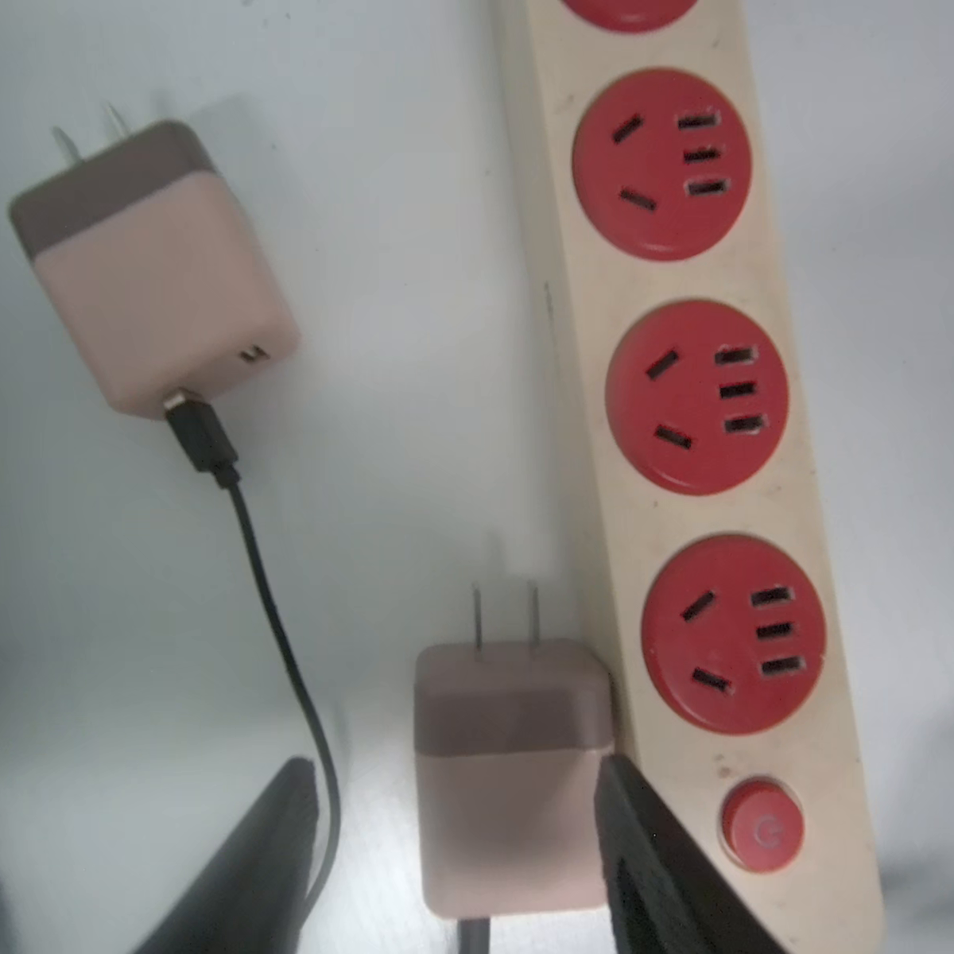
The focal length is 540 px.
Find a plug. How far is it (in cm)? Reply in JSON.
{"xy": [134, 233], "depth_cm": 10.7}
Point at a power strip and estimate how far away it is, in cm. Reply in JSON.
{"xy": [712, 634], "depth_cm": 10.7}
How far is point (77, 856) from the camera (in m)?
0.129
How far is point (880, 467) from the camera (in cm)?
14.0
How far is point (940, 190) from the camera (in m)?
0.144
